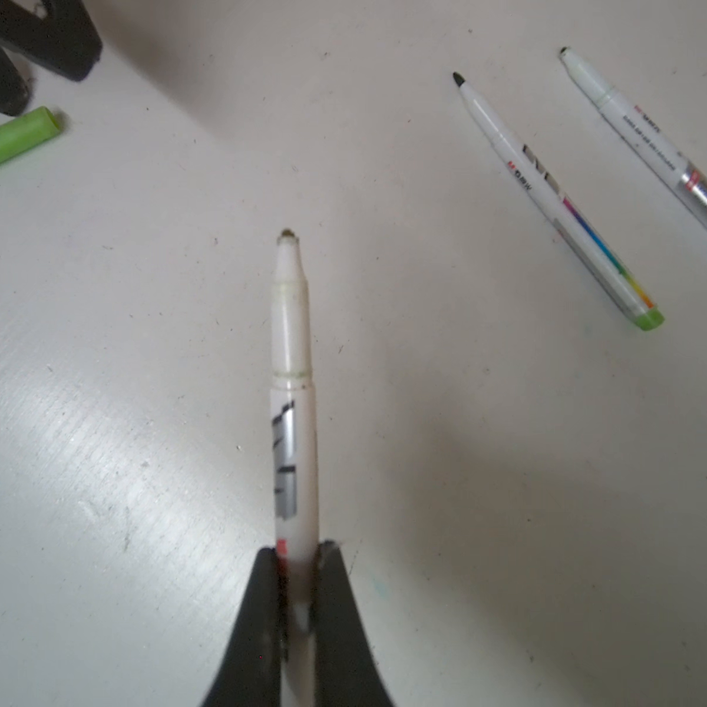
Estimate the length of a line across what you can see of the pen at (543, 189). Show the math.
True size ≈ 13.5 cm
Opposite edges: (454, 79), (655, 328)
Size in the image = sqrt((655 - 454)^2 + (328 - 79)^2) = 320 px
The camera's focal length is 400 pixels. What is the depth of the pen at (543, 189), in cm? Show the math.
Distance = focal length * true size / size in the image = 400 * 13.5 / 320 = 16.9 cm
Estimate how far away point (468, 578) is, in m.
0.167
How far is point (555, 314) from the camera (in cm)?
17.7
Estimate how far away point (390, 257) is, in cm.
17.9
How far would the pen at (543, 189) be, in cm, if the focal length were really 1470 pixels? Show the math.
Distance = focal length * true size / size in the image = 1470 * 13.5 / 320 = 62.0 cm
